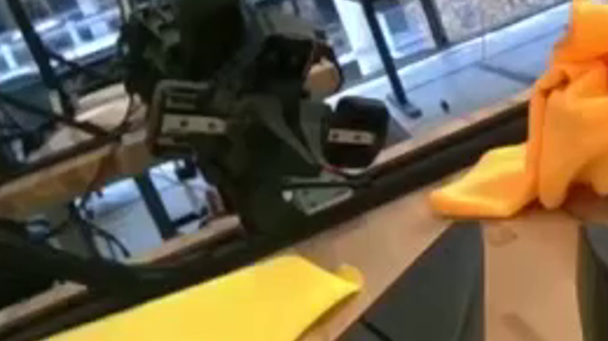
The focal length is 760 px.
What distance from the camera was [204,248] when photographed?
32.30 inches

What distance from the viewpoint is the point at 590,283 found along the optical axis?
0.10 meters

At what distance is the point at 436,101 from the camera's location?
4.24 m

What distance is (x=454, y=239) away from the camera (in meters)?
0.10

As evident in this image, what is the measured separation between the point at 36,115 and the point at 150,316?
5.332 feet

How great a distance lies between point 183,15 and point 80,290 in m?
0.33

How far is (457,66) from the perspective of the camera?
4.70 meters

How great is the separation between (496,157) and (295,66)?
0.797ft

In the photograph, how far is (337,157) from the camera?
0.65 meters

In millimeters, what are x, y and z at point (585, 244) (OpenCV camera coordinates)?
(38, 10, 98)

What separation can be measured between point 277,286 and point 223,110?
143mm

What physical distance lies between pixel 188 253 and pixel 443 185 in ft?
0.88

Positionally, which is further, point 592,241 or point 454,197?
point 454,197

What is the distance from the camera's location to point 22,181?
1845 millimetres

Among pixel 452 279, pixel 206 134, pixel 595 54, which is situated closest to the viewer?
pixel 452 279

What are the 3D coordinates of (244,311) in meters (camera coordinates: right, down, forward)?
(-0.041, 0.108, 0.617)

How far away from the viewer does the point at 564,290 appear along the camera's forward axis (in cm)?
48.2

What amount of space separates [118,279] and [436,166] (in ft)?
1.05

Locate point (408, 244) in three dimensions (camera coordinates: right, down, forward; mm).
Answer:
(92, 64, 663)

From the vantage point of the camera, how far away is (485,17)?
460.0cm

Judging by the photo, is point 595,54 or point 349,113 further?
point 349,113

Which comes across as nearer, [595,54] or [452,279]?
[452,279]

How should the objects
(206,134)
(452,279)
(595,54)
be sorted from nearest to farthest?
(452,279)
(595,54)
(206,134)
